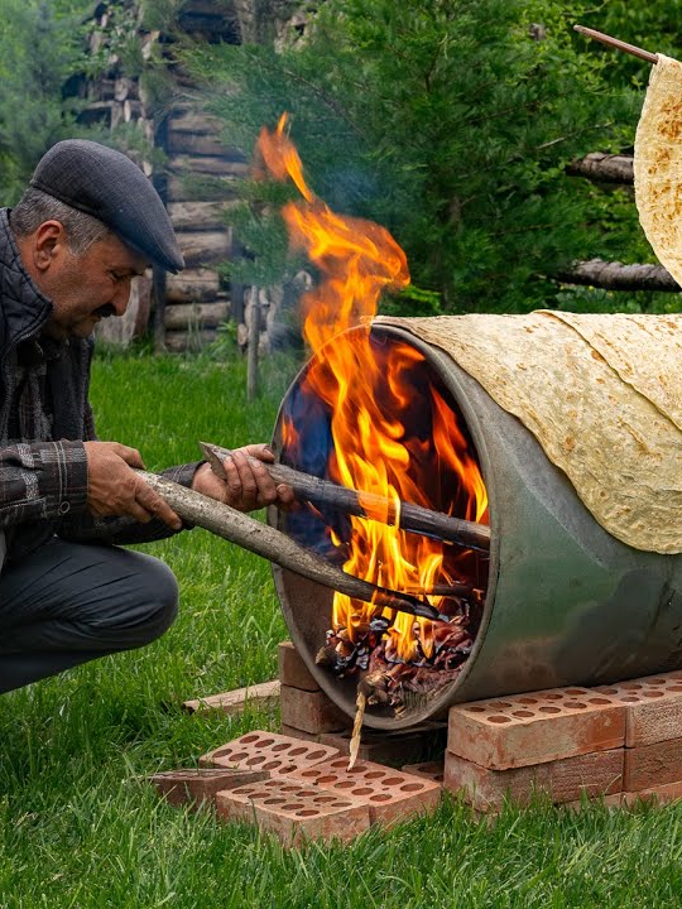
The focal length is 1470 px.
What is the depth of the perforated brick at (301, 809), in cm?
301.6
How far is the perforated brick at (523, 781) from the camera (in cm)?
314.8
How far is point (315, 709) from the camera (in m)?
3.67
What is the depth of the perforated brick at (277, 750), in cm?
341.2
